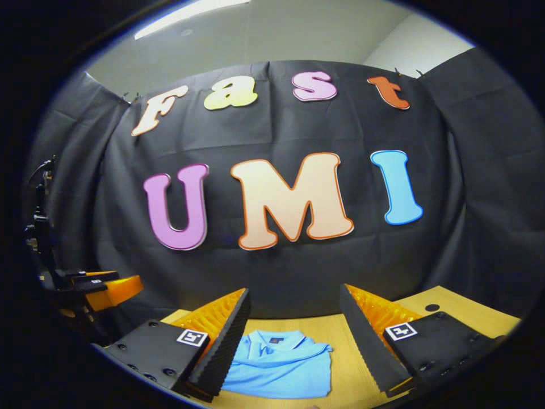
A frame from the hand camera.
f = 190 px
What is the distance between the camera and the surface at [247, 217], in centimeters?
around 53.7 cm
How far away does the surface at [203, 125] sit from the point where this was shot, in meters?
around 0.602 m
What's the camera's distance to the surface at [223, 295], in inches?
around 20.8 in
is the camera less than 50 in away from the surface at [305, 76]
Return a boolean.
true
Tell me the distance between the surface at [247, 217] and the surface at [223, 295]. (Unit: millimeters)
around 316 mm
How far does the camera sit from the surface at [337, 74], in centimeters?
around 67.3 cm
